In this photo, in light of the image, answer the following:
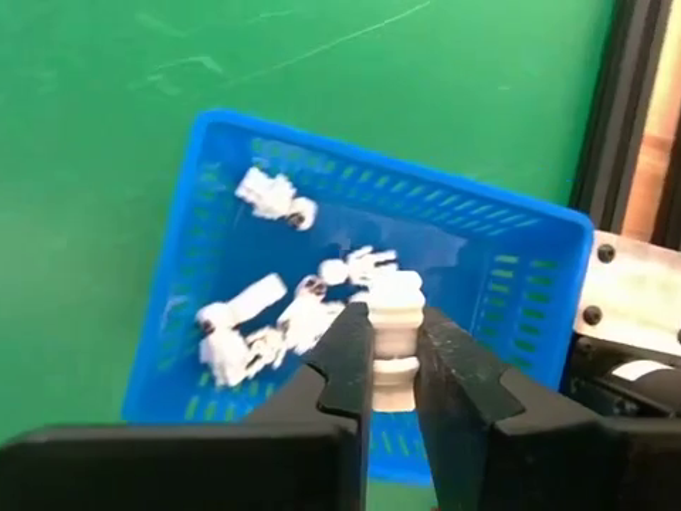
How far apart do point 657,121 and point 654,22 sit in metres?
0.048

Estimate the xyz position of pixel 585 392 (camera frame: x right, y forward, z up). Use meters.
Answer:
(0.106, 0.195, -0.059)

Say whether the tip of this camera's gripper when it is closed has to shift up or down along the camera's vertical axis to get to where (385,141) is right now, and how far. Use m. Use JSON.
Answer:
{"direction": "up", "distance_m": 0.072}

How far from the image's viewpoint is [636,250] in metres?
0.216

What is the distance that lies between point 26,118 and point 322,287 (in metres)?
0.144

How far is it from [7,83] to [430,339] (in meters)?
0.212

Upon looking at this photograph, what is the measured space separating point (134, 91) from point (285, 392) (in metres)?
0.185

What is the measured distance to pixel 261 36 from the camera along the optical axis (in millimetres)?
211

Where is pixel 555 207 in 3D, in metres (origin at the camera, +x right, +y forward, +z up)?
(0.080, 0.169, 0.018)

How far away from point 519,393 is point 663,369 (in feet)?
0.515

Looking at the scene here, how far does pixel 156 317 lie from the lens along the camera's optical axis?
15.3 cm

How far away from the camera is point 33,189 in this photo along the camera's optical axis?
0.662ft

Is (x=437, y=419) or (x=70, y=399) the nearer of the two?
(x=437, y=419)

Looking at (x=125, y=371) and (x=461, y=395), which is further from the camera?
(x=125, y=371)

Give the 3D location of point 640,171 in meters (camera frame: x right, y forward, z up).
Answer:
(0.155, 0.231, 0.044)

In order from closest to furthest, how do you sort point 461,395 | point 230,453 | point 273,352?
point 230,453, point 461,395, point 273,352

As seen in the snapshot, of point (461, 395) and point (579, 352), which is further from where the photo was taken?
point (579, 352)

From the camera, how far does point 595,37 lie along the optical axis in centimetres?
23.1

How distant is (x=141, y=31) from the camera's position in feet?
0.670

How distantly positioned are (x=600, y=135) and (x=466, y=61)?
0.076m

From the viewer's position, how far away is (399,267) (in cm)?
21.8

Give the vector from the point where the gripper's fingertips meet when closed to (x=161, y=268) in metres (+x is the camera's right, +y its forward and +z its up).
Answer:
(-0.074, 0.045, 0.014)

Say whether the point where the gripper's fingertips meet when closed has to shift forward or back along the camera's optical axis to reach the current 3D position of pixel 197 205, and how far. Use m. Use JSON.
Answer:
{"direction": "forward", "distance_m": 0.055}

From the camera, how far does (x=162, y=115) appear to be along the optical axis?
0.207 meters

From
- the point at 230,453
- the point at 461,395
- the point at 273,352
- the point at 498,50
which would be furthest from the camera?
the point at 498,50

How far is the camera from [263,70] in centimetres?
21.2

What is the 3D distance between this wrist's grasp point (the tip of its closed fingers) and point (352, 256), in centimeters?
10.2
